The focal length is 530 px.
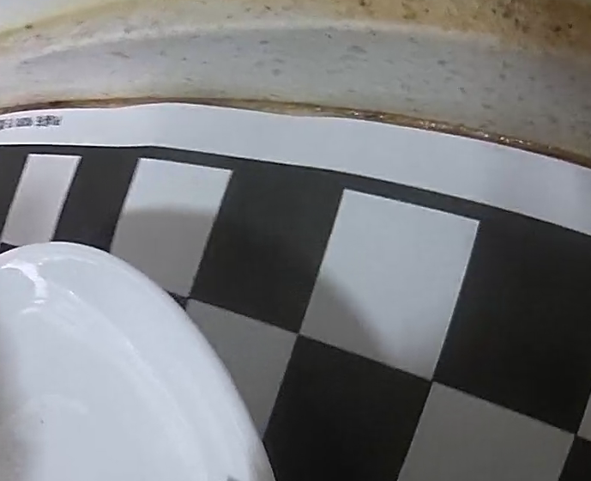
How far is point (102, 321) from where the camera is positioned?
146 mm

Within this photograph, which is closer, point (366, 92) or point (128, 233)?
point (366, 92)

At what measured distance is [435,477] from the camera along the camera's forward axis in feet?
0.37

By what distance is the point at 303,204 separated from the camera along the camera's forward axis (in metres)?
0.15

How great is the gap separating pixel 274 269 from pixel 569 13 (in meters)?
0.10

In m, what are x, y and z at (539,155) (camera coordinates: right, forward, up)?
(0.062, 0.123, 0.025)

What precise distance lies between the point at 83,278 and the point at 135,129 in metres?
0.07

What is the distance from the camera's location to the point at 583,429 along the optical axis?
10.2cm

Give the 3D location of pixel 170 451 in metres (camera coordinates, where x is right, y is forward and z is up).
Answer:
(-0.035, 0.134, -0.058)

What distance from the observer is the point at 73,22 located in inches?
6.14

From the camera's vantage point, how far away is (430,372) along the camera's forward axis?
121 mm

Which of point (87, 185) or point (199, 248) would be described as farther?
point (87, 185)

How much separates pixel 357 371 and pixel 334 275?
1.02 inches

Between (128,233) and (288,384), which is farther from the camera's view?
(128,233)

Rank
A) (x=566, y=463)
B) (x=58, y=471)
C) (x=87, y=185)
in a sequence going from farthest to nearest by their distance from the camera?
(x=87, y=185), (x=58, y=471), (x=566, y=463)

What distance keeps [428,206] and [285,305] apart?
0.05 m

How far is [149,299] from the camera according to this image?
4.98 inches

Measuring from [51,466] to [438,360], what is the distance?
13.5 cm

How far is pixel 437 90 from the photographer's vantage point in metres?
0.12

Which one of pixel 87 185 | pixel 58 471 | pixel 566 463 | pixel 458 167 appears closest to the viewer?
pixel 566 463

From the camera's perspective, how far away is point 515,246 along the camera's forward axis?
0.12 meters

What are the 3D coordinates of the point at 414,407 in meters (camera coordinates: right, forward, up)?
(0.030, 0.120, -0.039)

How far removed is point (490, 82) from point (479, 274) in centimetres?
4.6
